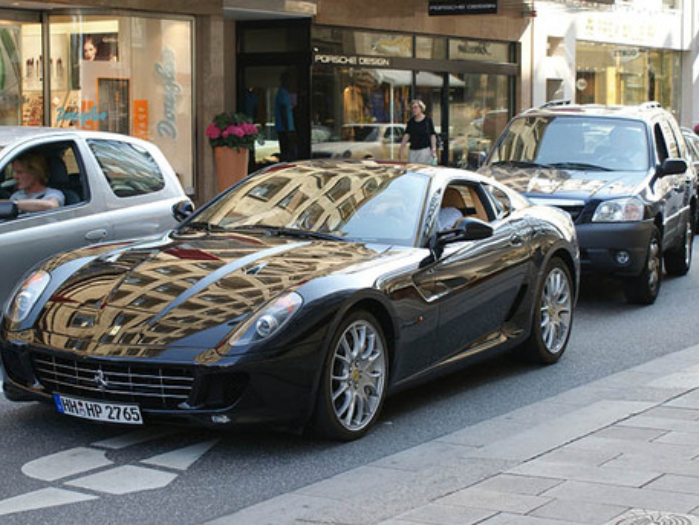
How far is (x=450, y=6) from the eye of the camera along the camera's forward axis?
25843mm

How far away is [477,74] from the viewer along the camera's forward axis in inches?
1138

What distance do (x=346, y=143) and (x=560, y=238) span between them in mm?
14948

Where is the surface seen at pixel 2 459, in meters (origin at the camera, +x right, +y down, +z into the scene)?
(-1.77, 1.01, 6.79)

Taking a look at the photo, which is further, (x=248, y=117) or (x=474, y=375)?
(x=248, y=117)

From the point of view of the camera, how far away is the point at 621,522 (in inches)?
220

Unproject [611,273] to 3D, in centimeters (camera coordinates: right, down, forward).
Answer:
(246, 10, 1273)

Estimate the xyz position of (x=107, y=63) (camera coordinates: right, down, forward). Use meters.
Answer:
(-3.48, -2.86, 19.25)

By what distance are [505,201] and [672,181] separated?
4.98 m

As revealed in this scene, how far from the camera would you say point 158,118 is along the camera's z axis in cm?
2026

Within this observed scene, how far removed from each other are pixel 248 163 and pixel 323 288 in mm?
15062

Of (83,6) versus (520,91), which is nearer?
(83,6)

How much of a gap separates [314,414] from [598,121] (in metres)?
8.05

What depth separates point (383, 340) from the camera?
24.5ft

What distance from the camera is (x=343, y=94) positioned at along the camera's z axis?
24.3 meters

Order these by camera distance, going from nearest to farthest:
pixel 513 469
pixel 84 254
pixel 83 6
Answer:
1. pixel 513 469
2. pixel 84 254
3. pixel 83 6

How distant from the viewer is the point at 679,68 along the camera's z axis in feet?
133

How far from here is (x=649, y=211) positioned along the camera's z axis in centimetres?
1288

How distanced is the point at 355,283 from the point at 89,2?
12.3 m

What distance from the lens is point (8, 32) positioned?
58.4ft

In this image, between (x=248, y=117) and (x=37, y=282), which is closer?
(x=37, y=282)

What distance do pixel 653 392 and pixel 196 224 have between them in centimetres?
309

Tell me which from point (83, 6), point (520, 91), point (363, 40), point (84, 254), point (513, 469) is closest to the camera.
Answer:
point (513, 469)
